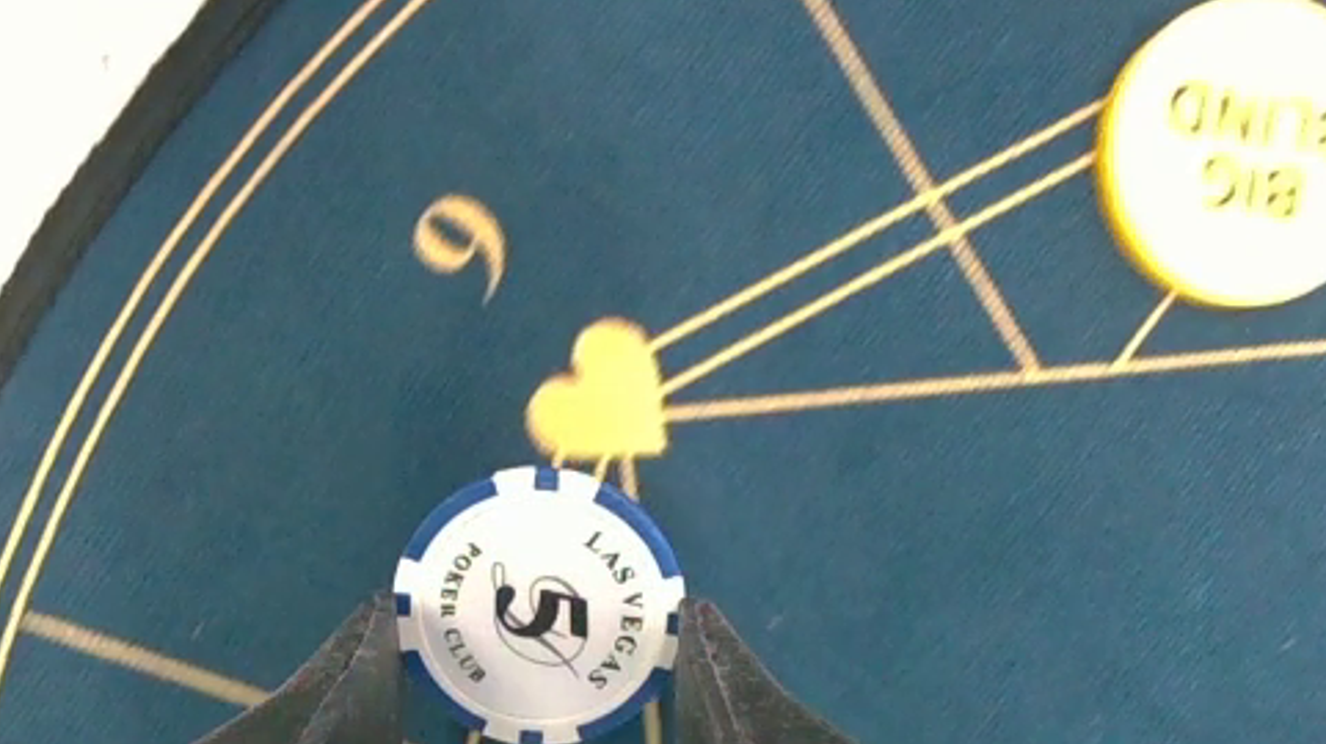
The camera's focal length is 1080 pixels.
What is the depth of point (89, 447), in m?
0.170
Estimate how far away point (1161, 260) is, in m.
0.179
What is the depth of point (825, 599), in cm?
18.1
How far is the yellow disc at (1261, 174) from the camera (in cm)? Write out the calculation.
Actual size ≈ 5.0 cm
Edges: (1183, 17), (1317, 285)
Size in the image = √((1317 − 1183)² + (285 − 17)²) = 300 px
Distance from the camera = focal length × actual size ÷ size in the image = 1080 × 5.0 ÷ 300 = 18.0 cm
